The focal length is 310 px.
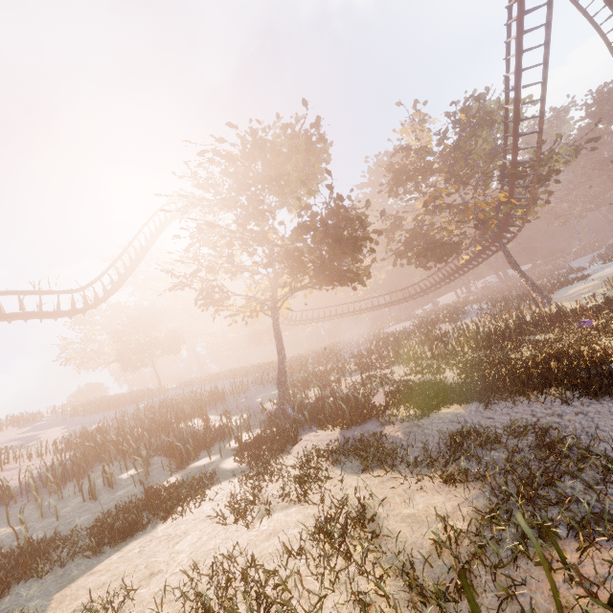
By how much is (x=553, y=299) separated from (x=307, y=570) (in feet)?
112

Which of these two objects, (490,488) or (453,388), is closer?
(490,488)

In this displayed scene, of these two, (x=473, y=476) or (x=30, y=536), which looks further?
(x=30, y=536)

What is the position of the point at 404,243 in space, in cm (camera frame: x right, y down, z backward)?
(959, -613, -2995)

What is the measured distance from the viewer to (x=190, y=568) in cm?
594

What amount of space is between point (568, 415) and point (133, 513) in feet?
38.1

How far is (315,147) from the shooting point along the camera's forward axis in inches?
647

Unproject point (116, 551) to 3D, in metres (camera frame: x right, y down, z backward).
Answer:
(-4.54, 5.84, -7.32)

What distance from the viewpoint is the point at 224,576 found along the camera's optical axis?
5148mm

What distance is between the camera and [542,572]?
145 inches

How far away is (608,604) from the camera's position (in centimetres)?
310

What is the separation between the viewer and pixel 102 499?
418 inches

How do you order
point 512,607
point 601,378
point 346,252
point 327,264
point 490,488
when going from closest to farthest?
point 512,607
point 490,488
point 601,378
point 346,252
point 327,264

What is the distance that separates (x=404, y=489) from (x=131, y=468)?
11951 mm

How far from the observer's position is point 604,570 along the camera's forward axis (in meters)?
3.47

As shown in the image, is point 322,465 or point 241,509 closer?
point 241,509

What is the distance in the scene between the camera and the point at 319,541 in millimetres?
5371

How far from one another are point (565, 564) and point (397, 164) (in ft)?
121

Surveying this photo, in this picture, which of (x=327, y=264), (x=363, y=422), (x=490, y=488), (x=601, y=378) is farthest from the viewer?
(x=327, y=264)

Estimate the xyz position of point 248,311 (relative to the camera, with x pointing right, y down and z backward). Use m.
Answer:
(-3.46, 0.31, -18.28)

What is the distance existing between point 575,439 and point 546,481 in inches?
73.0

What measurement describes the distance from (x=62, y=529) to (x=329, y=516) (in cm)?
866

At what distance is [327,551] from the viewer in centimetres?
526
